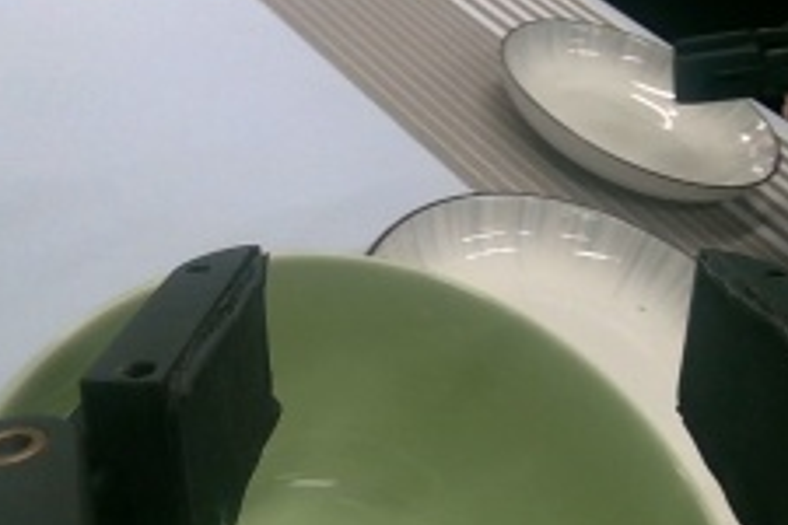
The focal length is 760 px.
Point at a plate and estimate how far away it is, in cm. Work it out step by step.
Position in the image: (586, 75)
Edges: (513, 31), (746, 187)
Size in the image = sqrt((746 - 513)^2 + (187 - 31)^2) = 280 px
True size ≈ 17.2 cm
Depth = focal length * true size / size in the image = 760 * 17.2 / 280 = 46.7 cm
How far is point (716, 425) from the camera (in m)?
0.099
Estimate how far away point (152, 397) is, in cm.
7.2
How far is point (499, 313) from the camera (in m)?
0.155
